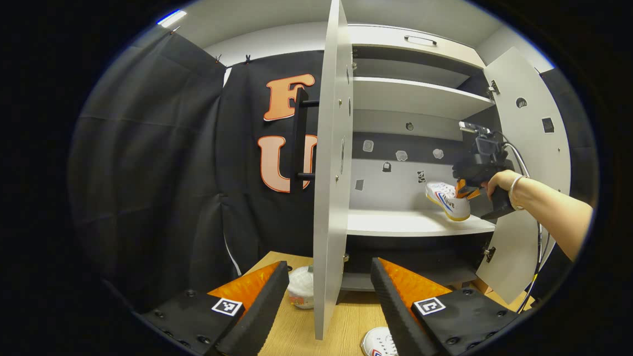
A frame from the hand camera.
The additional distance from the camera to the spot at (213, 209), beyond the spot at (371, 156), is 23 centimeters.
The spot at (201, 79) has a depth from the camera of 80 centimeters.
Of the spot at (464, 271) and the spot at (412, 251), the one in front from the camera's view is the spot at (464, 271).
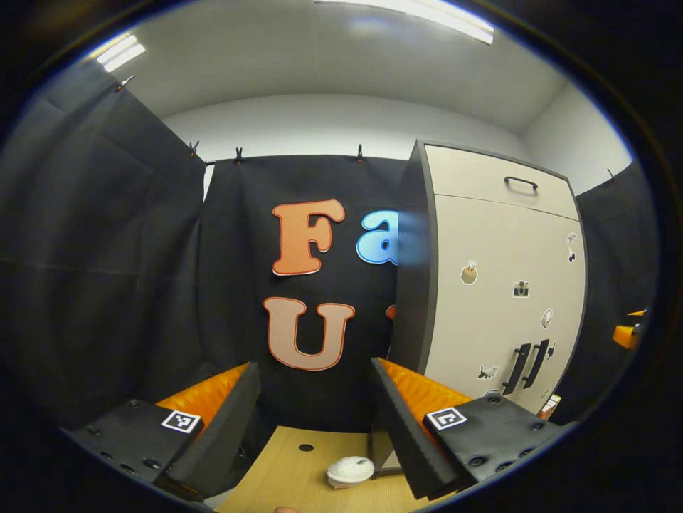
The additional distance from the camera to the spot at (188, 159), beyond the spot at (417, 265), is 22 centimeters.
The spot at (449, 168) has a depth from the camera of 43 centimeters.
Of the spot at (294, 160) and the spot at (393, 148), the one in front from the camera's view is the spot at (294, 160).
